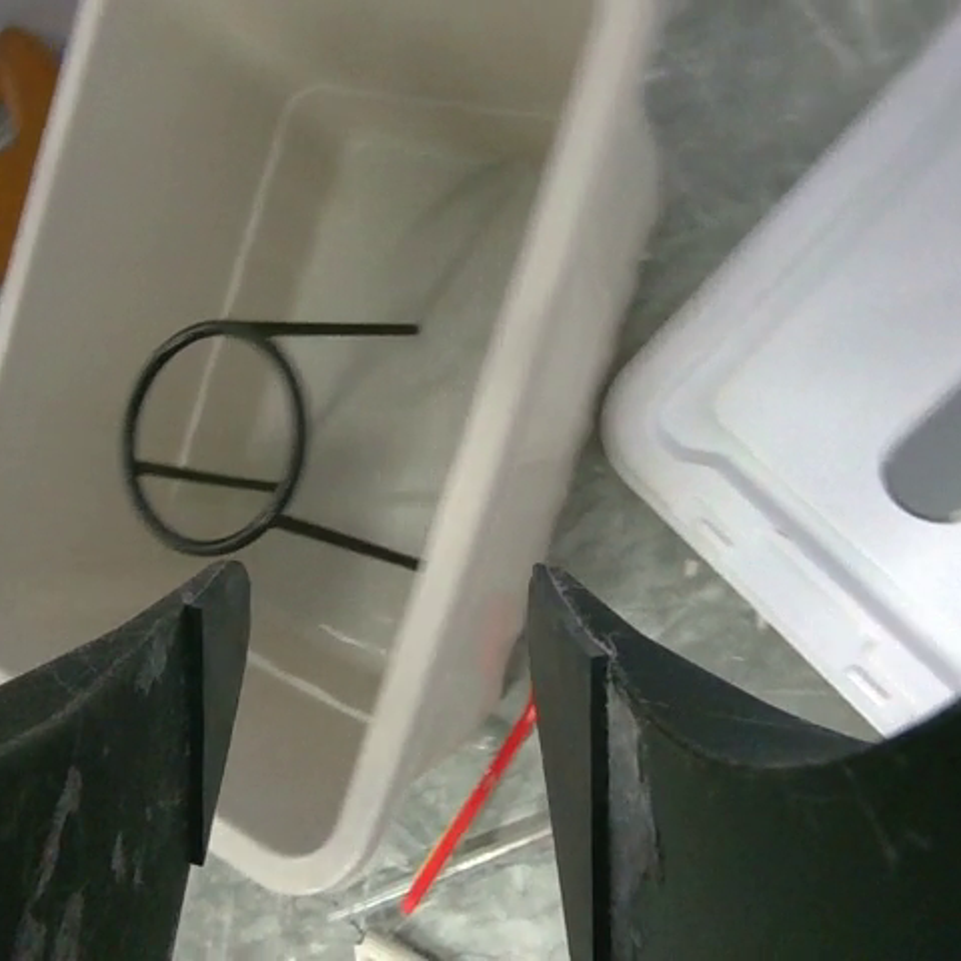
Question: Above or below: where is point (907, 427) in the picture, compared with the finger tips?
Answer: above

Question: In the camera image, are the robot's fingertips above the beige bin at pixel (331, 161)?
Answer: no

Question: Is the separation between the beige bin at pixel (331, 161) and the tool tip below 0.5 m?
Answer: yes

